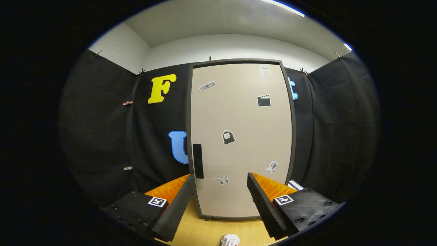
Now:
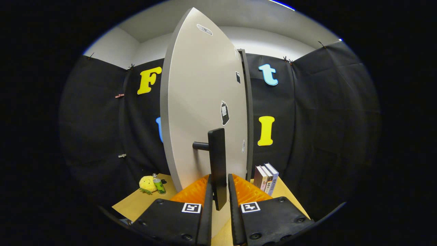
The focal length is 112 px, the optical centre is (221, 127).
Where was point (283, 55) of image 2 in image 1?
[299, 67]
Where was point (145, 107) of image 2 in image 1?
[156, 119]
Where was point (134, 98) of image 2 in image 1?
[143, 107]
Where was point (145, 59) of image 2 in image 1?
[157, 65]
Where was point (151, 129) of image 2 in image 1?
[161, 143]
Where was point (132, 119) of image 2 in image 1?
[142, 129]
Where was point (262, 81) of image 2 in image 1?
hidden
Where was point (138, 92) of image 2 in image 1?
[149, 101]
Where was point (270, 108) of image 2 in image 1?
hidden
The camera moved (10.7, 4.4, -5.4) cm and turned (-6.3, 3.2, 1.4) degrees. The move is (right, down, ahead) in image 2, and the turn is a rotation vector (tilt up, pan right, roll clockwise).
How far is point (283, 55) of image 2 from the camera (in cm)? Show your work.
In image 1: (299, 67)
Lens distortion: too large to triangulate
Depth by eye ≈ 86.5 cm
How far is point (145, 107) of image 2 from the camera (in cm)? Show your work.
In image 1: (156, 119)
Lens distortion: too large to triangulate
Depth by eye ≈ 81.2 cm
